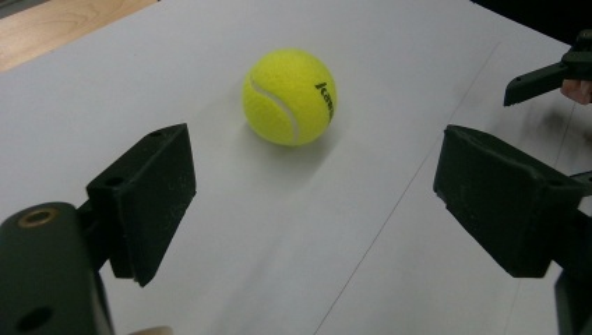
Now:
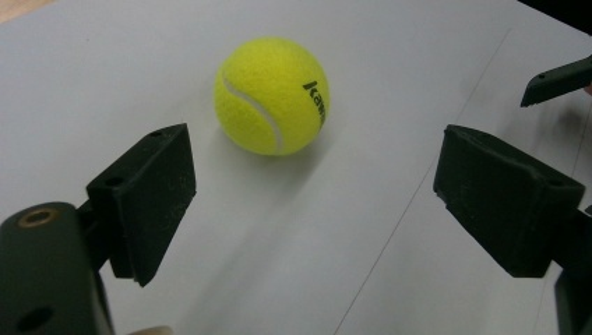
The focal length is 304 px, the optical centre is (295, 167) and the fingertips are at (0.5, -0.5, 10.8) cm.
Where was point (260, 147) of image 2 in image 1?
[279, 137]
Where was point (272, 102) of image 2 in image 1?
[291, 98]
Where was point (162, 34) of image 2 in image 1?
[195, 49]
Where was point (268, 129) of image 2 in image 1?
[287, 120]
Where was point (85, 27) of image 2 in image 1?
[132, 45]
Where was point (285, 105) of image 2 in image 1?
[301, 100]
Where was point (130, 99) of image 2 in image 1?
[170, 101]
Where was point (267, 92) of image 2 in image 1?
[286, 90]
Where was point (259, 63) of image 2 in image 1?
[280, 68]
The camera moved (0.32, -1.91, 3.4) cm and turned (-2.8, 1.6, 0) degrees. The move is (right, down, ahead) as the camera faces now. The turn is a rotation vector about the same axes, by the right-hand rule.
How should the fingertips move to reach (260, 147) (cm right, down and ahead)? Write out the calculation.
Match in image 1: (279, 137)
Lens distortion: small
Without the rotation = (279, 137) rotated by (2.8, -1.6, 0) degrees = (270, 122)
Parallax in y = 122 − 147 = -25 px
Pixels from centre = 122 − 167 = -45 px
Depth = (focal length × move down − pixels from centre × move ahead) / parallax = (304 × (-1.91) − (-45) × 3.4) / (-25) = (-580.64 − (-153)) / (-25) = -427.64 / (-25) = 17.1 cm
Right of the camera = (x − centre x) × depth / focal length = (260 − 295) × 17.1 / 304 = -2.0 cm
Down from the camera = (y − centre y) × depth / focal length = (147 − 167) × 17.1 / 304 = -1.1 cm
Offset = (right, down, depth) − fingertips = (-2.0, -1.1, 17.1) − (0.5, -0.5, 10.8) = (-2.5, -0.6, 6.3) cm
Between the fingers? no
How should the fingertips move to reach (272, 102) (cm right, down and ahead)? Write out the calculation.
Match in image 1: (291, 98)
Lens distortion: small
Without the rotation = (291, 98) rotated by (2.8, -1.6, 0) degrees = (282, 82)
Parallax in y = 82 − 102 = -20 px
Pixels from centre = 82 − 167 = -85 px
Depth = (focal length × move down − pixels from centre × move ahead) / parallax = (304 × (-1.91) − (-85) × 3.4) / (-20) = (-580.64 − (-289)) / (-20) = -291.64 / (-20) = 14.6 cm
Right of the camera = (x − centre x) × depth / focal length = (272 − 295) × 14.6 / 304 = -1.1 cm
Down from the camera = (y − centre y) × depth / focal length = (102 − 167) × 14.6 / 304 = -3.1 cm
Offset = (right, down, depth) − fingertips = (-1.1, -3.1, 14.6) − (0.5, -0.5, 10.8) = (-1.6, -2.6, 3.8) cm
Between the fingers? no
